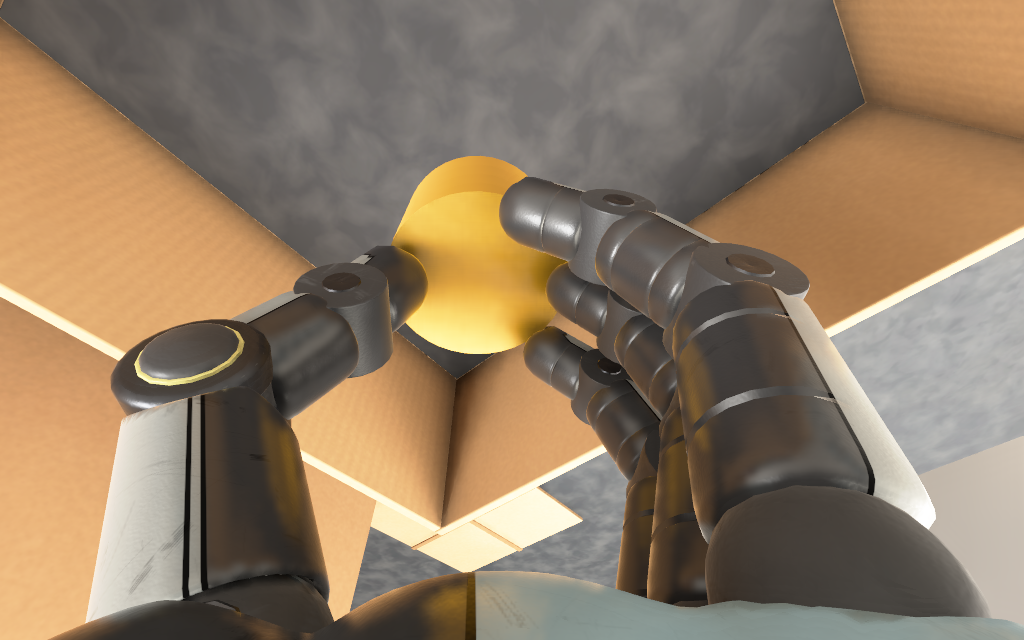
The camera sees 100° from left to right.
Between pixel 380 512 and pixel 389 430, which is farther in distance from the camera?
pixel 380 512

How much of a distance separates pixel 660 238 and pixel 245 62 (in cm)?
42.4

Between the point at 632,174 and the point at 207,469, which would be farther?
the point at 632,174

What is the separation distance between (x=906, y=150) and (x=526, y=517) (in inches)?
28.76

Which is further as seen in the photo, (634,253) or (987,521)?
(987,521)

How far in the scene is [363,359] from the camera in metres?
0.13

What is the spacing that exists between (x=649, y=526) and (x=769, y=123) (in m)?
0.44

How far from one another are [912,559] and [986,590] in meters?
1.87

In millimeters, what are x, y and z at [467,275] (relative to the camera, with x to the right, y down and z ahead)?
(-17, -17, 166)

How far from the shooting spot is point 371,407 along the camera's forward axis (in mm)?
436

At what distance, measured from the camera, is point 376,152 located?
1.362 ft

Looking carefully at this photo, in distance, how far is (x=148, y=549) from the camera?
0.199ft

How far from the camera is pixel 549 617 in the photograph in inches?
1.26

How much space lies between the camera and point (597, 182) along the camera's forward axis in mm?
438

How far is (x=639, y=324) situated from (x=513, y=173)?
0.303 feet

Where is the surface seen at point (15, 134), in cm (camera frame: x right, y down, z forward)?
(-35.3, -13.2, 30.8)

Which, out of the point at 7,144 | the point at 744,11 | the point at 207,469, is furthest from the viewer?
the point at 744,11

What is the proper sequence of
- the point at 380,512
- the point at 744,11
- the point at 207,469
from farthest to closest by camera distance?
the point at 380,512 → the point at 744,11 → the point at 207,469

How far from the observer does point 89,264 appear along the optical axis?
0.30 meters

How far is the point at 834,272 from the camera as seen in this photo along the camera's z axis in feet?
1.03

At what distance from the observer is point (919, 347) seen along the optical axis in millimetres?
597

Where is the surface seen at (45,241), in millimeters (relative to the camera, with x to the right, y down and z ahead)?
(-307, -52, 286)

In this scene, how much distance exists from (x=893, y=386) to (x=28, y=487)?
104.3 cm
